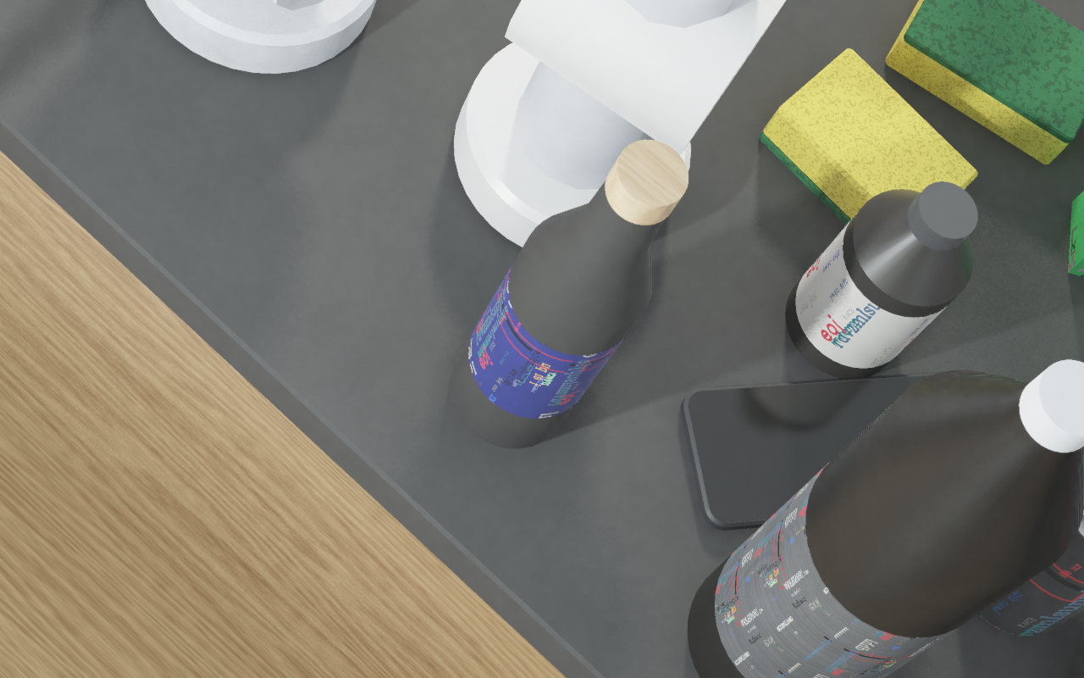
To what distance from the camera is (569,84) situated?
1.053m

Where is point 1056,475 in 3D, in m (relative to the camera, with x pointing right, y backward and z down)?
(0.191, -0.834, 0.050)

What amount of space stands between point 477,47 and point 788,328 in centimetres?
21.9

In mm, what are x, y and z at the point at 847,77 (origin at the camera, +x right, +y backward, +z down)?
(162, -1193, -138)

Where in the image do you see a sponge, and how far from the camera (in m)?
(859, 139), 1.179 m

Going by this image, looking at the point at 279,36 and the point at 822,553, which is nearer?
the point at 822,553

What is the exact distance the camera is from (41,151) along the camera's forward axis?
108.8 cm

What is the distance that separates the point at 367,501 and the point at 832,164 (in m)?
0.650

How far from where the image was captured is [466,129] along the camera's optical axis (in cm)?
112.1

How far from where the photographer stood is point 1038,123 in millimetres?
1219

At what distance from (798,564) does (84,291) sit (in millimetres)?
910

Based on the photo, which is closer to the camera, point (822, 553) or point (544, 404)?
point (822, 553)

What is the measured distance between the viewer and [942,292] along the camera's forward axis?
1076 millimetres

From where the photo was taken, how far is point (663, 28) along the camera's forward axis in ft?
3.259

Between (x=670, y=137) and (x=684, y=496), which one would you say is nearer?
(x=670, y=137)

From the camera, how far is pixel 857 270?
108.0cm

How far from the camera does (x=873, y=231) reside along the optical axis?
107.5 centimetres

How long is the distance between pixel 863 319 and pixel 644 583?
0.167 metres
